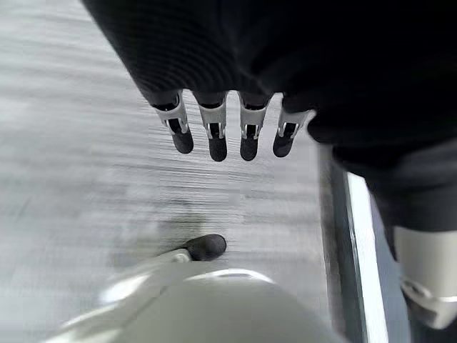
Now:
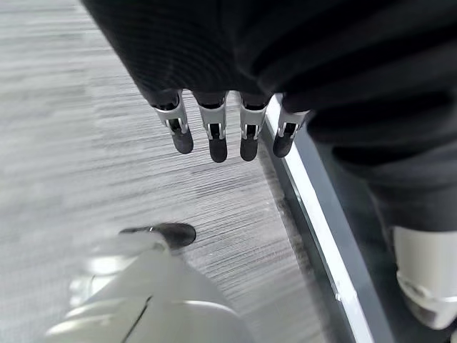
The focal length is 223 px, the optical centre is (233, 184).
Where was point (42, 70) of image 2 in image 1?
hidden
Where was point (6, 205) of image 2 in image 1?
[84, 185]
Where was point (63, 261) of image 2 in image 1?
[119, 247]
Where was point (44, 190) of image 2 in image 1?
[117, 178]
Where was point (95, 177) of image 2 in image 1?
[162, 175]
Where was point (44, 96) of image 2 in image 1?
[134, 95]
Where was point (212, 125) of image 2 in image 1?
on the gripper
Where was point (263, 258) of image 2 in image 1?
[307, 294]
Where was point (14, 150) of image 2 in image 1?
[100, 138]
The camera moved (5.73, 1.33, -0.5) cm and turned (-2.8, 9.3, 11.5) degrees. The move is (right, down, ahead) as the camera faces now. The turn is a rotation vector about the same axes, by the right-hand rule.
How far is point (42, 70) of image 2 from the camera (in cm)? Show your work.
Same point in image 1: hidden, so can't triangulate
Depth ~ 58.4 cm
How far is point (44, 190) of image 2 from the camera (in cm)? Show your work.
Same point in image 1: (117, 178)
Lens distortion: small
Without the rotation = (117, 178) rotated by (2.8, -9.3, -11.5) degrees = (67, 196)
Disparity in x = 67 - 44 = 23 px
Pixels from centre = 67 - 233 = -166 px
Depth = (focal length * move right - pixels from centre * move ahead) / disparity = (223 * 5.73 - (-166) * (-0.5)) / 23 = (1277.79 - 83) / 23 = 1194.79 / 23 = 51.9 cm
